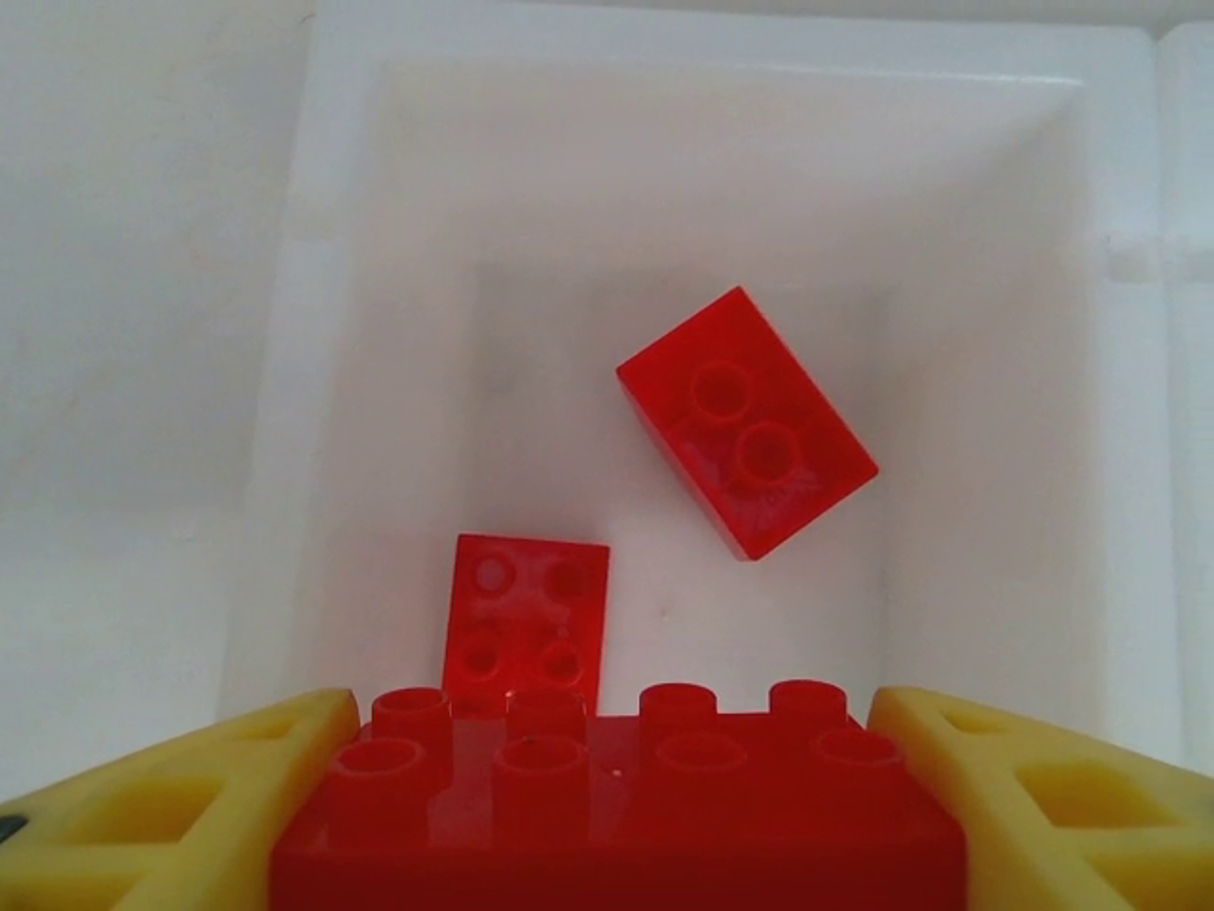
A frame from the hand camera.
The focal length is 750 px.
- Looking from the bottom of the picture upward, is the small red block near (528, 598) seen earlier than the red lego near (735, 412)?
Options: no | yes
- yes
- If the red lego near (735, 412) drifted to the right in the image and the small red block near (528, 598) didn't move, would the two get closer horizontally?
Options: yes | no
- no
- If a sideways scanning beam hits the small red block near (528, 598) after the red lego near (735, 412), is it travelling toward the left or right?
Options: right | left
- left
